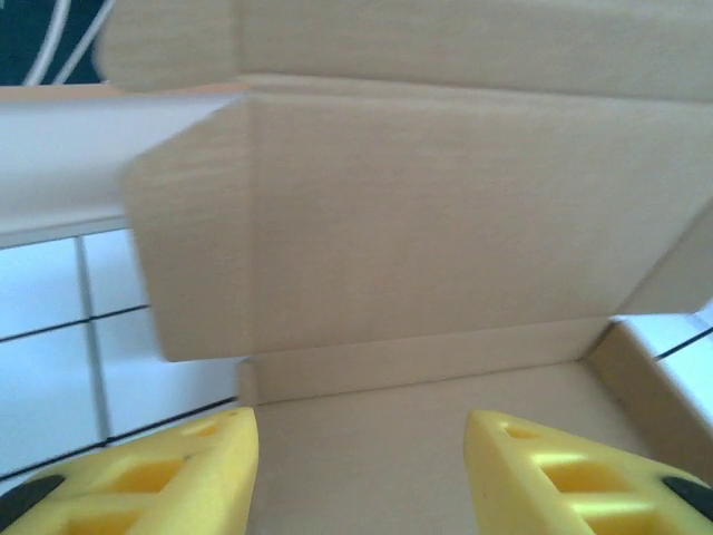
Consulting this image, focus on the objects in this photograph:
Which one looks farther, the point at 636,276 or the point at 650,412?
the point at 650,412

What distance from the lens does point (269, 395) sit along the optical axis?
0.285 m

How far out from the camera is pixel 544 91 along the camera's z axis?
16.7 cm

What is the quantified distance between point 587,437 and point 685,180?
0.185 meters

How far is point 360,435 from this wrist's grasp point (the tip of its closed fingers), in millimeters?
204

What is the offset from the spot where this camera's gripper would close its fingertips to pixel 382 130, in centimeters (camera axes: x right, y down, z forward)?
(0.9, -8.6, 7.0)

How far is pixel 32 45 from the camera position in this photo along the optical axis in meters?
0.311

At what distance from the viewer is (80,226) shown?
38.5 cm

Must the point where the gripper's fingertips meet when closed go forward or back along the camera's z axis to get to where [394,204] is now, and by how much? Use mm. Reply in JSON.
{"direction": "forward", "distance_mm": 97}

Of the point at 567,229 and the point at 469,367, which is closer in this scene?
the point at 567,229

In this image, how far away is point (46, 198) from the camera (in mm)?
380

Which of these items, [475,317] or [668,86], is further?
[475,317]

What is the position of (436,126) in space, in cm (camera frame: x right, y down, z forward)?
(3.1, -5.5, 16.7)

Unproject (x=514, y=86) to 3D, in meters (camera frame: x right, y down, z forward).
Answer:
(0.059, -0.068, 0.163)

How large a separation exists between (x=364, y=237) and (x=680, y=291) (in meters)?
0.249

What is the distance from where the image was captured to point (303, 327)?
24.1cm

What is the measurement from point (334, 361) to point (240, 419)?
0.630ft

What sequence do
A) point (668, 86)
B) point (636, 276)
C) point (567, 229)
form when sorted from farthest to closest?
point (636, 276)
point (567, 229)
point (668, 86)

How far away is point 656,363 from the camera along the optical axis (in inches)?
12.12

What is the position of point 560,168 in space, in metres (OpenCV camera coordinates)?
(0.093, -0.046, 0.198)

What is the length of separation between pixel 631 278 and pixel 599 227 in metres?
0.070

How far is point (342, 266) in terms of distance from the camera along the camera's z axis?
21.2 centimetres

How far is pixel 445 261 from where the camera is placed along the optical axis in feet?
0.745

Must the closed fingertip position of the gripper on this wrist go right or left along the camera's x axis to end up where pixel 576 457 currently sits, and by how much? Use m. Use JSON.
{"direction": "right", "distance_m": 0.035}

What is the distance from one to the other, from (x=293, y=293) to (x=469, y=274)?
3.76 inches

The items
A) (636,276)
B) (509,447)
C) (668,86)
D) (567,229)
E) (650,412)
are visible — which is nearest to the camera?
(509,447)

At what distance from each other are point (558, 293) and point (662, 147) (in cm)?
10.3
